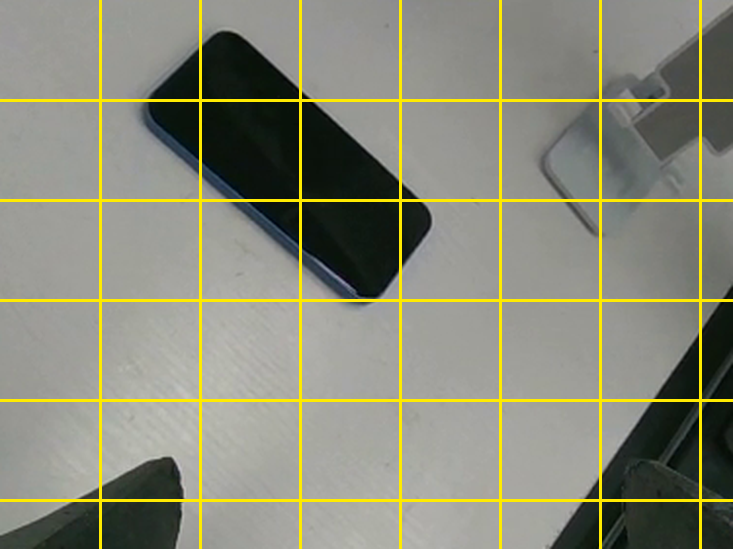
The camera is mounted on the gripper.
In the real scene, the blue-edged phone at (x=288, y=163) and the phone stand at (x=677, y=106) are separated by 0.23 m, point to point.
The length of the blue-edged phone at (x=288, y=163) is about 0.15 m.
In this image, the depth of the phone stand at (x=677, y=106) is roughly 0.44 m.
